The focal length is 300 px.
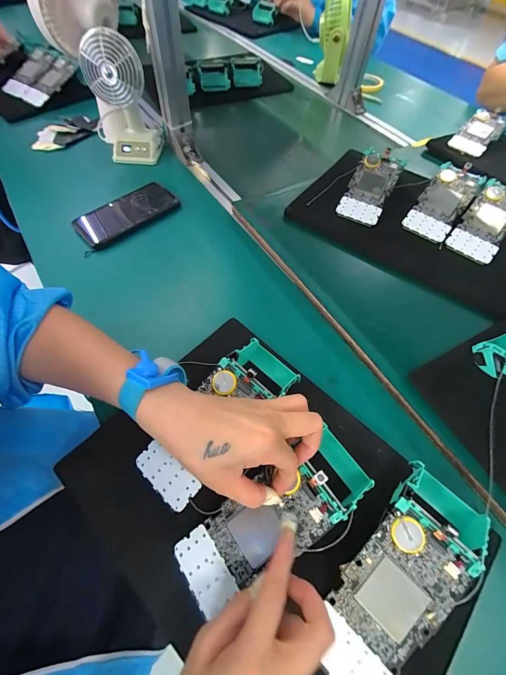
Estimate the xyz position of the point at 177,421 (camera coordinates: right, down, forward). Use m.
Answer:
(-0.054, 0.060, 0.214)

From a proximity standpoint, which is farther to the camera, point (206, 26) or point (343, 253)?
point (206, 26)

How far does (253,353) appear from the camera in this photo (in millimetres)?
351

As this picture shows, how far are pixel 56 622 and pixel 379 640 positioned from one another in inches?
10.94

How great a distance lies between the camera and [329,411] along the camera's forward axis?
0.329 metres

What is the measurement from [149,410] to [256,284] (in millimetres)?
511

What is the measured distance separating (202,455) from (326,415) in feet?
0.553

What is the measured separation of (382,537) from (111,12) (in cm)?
75.2

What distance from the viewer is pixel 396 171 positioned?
50.5cm

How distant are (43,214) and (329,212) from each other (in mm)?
756

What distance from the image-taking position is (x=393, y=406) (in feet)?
1.130

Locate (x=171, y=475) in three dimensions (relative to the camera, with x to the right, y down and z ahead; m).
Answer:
(-0.077, 0.130, 0.284)

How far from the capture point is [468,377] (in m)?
0.341

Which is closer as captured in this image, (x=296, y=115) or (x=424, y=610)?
(x=424, y=610)

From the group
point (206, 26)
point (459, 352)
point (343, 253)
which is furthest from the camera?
point (206, 26)

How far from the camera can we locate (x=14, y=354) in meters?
0.250

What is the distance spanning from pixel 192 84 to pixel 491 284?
2.462ft

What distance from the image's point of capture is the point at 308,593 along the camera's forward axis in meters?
0.210

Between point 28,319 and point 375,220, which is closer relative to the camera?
point 28,319

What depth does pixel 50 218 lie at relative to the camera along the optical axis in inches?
31.48

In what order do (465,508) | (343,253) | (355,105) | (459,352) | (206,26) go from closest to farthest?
(465,508), (459,352), (343,253), (355,105), (206,26)

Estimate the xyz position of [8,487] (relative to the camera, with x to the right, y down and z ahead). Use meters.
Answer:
(-0.216, 0.133, 0.265)

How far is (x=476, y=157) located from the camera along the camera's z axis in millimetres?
604
